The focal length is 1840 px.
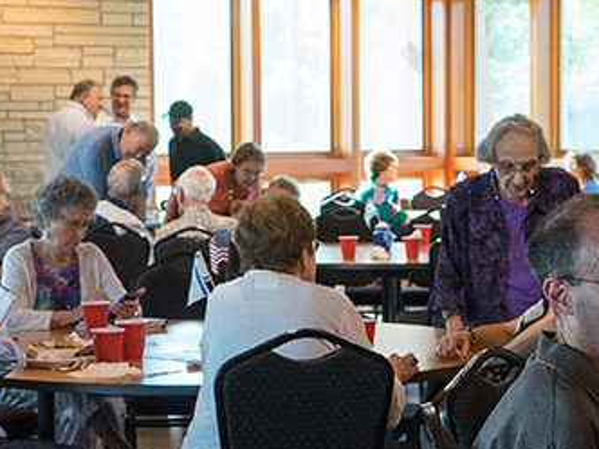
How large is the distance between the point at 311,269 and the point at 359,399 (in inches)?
19.7

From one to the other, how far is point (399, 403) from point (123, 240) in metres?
3.16

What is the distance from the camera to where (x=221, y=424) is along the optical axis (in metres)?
3.93

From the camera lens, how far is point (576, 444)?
2.58 m

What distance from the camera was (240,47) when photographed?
14916mm

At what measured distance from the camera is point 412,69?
16162mm

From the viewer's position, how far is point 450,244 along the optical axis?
5.46 m

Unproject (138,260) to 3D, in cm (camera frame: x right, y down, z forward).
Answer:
(-64, 14, 734)

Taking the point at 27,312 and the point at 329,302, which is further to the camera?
the point at 27,312

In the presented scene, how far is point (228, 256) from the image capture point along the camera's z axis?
6960mm

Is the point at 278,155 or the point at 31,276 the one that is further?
the point at 278,155

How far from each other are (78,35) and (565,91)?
15.1ft

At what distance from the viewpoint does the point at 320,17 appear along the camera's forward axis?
1549cm

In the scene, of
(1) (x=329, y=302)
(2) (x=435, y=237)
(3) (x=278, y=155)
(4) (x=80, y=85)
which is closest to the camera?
(1) (x=329, y=302)

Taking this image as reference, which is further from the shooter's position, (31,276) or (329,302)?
(31,276)

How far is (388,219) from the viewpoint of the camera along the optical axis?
1102 cm

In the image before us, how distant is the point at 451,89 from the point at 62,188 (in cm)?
1063

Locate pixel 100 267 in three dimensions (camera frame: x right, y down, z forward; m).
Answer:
(-0.65, 0.14, 6.03)

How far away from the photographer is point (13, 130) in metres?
12.8

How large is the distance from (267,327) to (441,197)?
25.4 ft

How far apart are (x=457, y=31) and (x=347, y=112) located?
134 centimetres

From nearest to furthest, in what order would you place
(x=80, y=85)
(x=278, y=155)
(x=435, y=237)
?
1. (x=435, y=237)
2. (x=80, y=85)
3. (x=278, y=155)

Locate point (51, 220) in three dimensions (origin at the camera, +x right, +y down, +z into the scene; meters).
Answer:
(-0.79, -0.01, 5.84)
